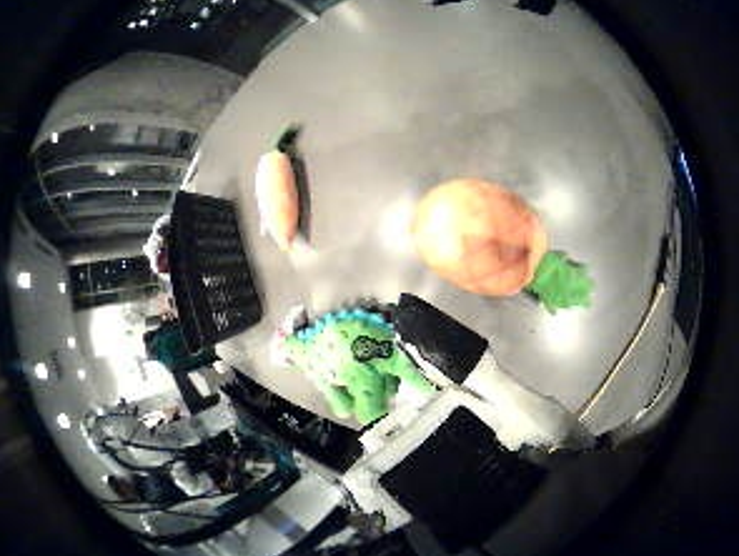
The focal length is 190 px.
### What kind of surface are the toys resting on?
They are on a smooth, plain grey surface.

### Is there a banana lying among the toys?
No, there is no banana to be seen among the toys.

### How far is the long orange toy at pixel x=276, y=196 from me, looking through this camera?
Close to 22.6 centimeters.

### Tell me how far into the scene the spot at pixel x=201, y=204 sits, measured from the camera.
Approximately 30.0 centimeters.

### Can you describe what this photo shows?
A wide, round camera view shows a gripper near a green plush toy with blue spikes on its back. A carrot-like toy, a rounder orange toy with a green top, and a black basket are also in view. Cables and a room with bright lights can be seen off to the left.

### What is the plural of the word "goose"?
Geese

